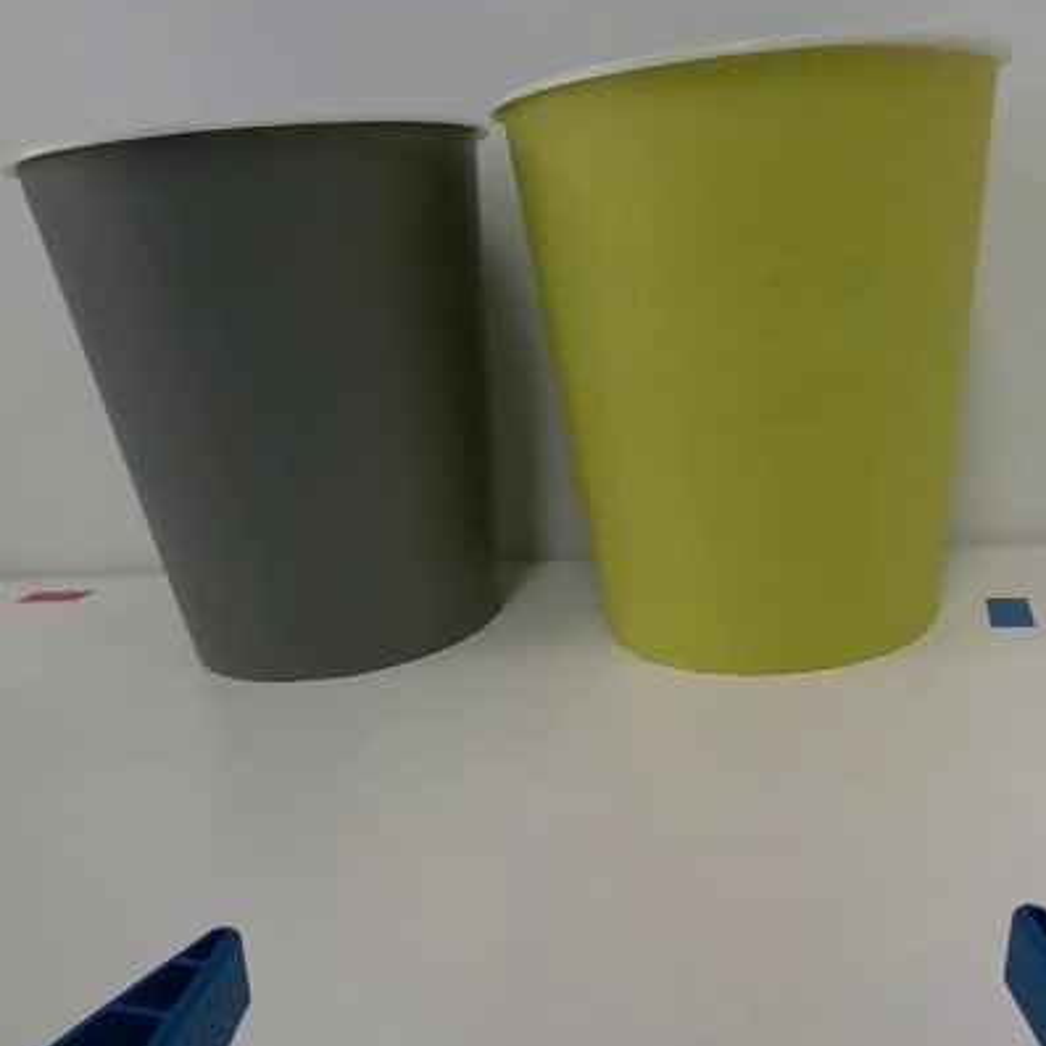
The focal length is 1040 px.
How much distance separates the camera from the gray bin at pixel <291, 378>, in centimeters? The gray bin at pixel <291, 378> sits 41.9cm from the camera.
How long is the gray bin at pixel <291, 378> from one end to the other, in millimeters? In the real world, the longest dimension of the gray bin at pixel <291, 378> is about 231mm.
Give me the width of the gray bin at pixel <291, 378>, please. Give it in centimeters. Edge to edge, the gray bin at pixel <291, 378> spans 16.3cm.
